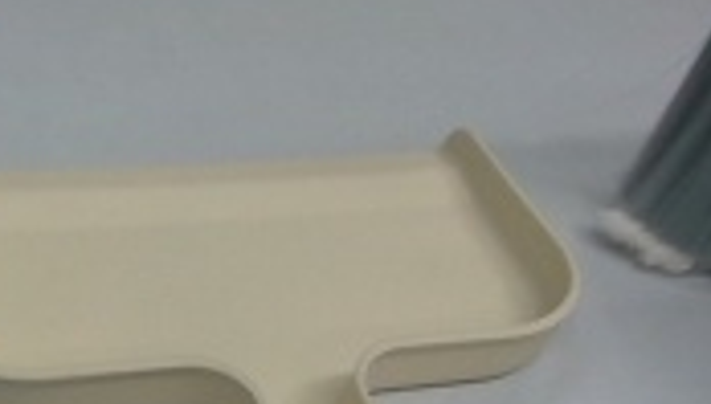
[request] From where this photo was taken, how far away is pixel column 194, row 153 (cm)? Roughly is fine. Spell it out.
[reply] Twenty-nine centimetres
[request] distance camera pixel column 100, row 104
I need it in cm. Roughly is fine. Spell it out.
[reply] Thirty-one centimetres
[request] Are the camera and pixel column 476, row 34 separated by more than 80 centimetres? (Y/N)
[reply] N
[request] Give me the range from the camera to pixel column 275, row 144. I need it in cm. Roughly is fine. Spell it out.
[reply] Thirty-one centimetres
[request] How far off is pixel column 157, row 124 from whoever took this picture (cm)? Roughly is fine. Spell it out.
[reply] Thirty centimetres
[request] I want to know how far pixel column 476, row 34 is from pixel column 194, row 153. I need it in cm. Roughly is fine. Spell it out.
[reply] Seventeen centimetres
[request] distance from camera to pixel column 10, row 140 (cm)? Roughly is fine. Spell it out.
[reply] Twenty-eight centimetres
